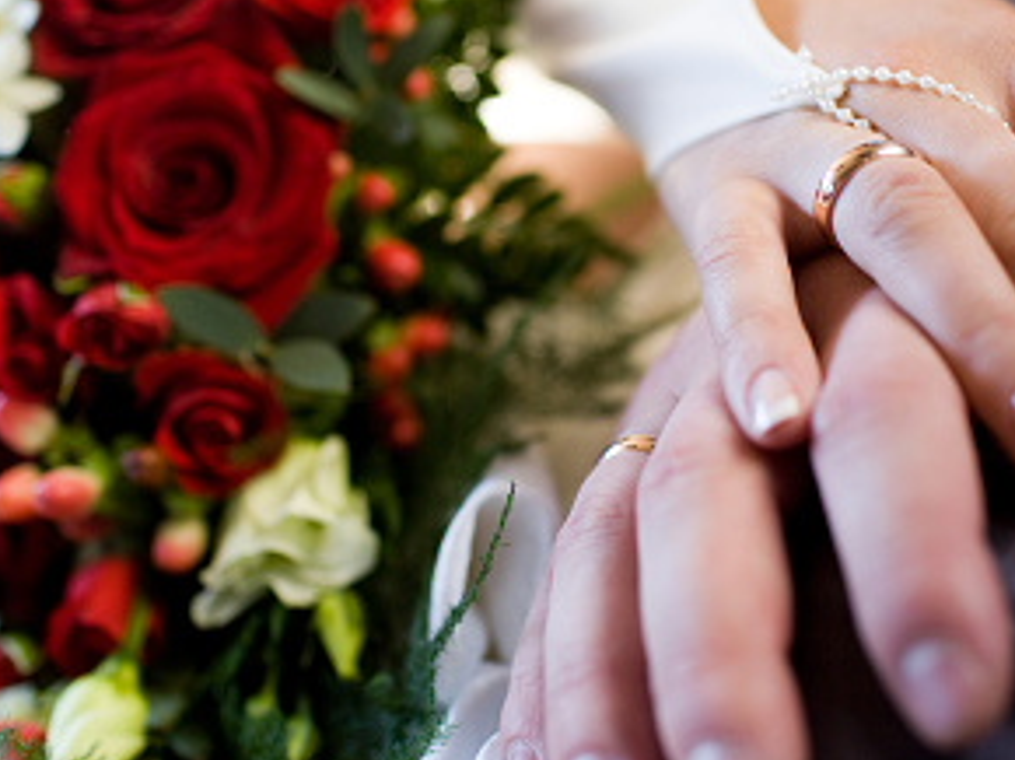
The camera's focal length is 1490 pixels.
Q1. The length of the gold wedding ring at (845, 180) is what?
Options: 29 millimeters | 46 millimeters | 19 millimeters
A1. 19 millimeters

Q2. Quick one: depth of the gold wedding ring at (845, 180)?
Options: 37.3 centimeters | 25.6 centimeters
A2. 25.6 centimeters

